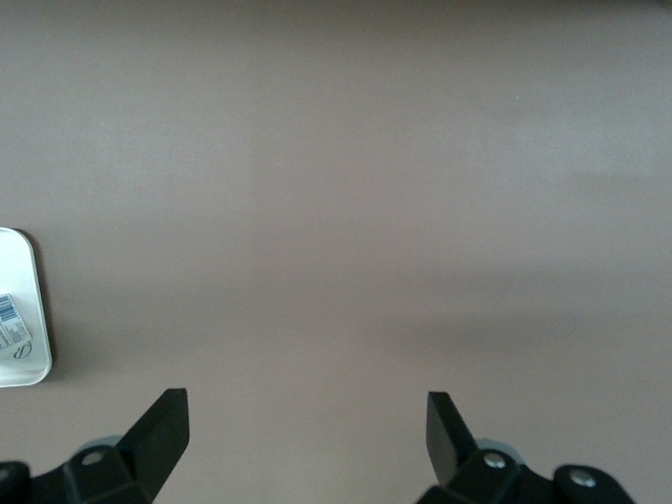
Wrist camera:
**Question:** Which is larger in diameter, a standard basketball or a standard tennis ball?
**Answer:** A standard basketball is larger in diameter than a standard tennis ball.

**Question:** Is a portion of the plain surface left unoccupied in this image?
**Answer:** Yes, most of the surface is unoccupied.

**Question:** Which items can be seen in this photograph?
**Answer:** A white tray-like object with a label, two black gripper fingers, and a plain pale surface

**Question:** Find the distance between the table located at 306,424 and the camera.
**Answer:** Around 0.596 m.

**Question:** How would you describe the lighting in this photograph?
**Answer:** Soft and somewhat dim

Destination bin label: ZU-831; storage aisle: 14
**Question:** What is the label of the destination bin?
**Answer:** ZU-831

**Question:** What's the distance between the table located at 306,424 and the surface at 141,218?
**Answer:** Around 0.373 m.

